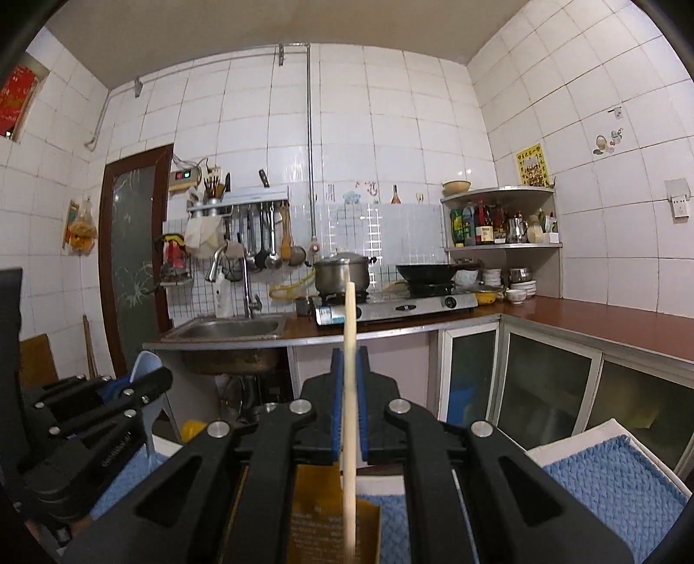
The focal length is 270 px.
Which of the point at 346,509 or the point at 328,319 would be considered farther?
the point at 328,319

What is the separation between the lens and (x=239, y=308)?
139.9 centimetres

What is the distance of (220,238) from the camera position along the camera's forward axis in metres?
1.32

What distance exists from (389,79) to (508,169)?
1078 millimetres

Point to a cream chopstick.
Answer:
(349, 347)

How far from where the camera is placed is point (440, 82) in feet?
5.12

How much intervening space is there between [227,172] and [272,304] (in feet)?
2.75

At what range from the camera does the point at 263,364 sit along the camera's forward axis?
1.00m

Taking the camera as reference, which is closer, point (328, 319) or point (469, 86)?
point (328, 319)

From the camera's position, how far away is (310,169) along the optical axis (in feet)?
4.73

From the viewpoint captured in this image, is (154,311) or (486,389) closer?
(486,389)

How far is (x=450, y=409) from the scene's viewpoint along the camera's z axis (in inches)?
42.06

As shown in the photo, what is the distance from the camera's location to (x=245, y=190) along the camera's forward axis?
4.586 ft

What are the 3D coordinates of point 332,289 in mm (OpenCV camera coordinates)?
(-63, 19, 1133)

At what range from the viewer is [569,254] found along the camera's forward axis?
111.2cm

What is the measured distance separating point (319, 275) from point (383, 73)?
157.9 cm

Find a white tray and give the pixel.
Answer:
[607,427]

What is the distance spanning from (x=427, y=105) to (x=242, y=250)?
5.265 feet

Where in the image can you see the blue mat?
(616, 486)

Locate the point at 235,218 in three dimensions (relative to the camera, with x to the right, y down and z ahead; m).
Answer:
(-0.625, -0.371, 1.375)
